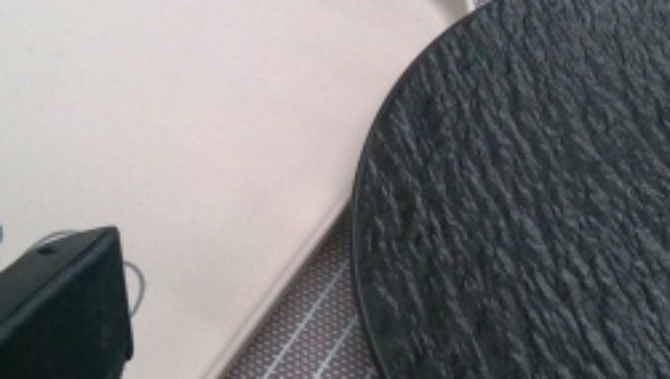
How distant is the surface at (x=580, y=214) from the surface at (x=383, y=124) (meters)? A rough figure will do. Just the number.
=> 0.07
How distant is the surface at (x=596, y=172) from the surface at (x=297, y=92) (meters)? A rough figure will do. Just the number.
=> 0.11
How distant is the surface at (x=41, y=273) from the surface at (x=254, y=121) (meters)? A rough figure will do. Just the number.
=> 0.15
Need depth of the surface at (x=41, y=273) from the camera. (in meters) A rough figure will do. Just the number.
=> 0.08
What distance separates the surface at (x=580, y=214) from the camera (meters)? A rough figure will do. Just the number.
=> 0.17
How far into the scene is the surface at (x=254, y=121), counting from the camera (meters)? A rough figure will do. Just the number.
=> 0.22
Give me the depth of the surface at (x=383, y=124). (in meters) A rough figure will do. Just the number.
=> 0.18
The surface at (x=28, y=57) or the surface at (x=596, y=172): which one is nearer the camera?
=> surface at (x=596, y=172)
